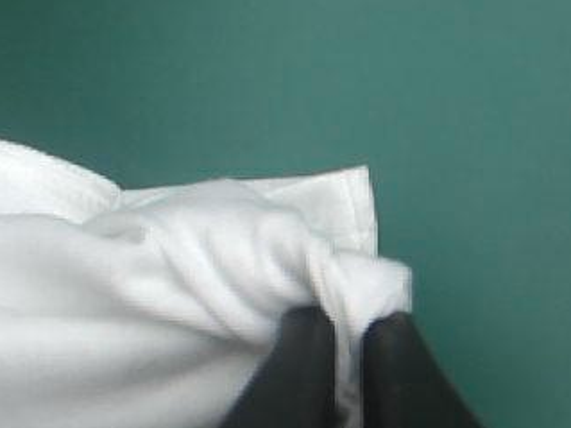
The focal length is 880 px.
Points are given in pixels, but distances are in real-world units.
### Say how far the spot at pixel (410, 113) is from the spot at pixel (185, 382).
around 11.4 centimetres

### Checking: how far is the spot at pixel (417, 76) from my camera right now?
around 23.6 centimetres

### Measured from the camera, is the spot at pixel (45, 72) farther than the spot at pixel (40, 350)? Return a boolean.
true

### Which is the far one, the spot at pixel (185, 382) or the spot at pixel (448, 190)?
the spot at pixel (448, 190)

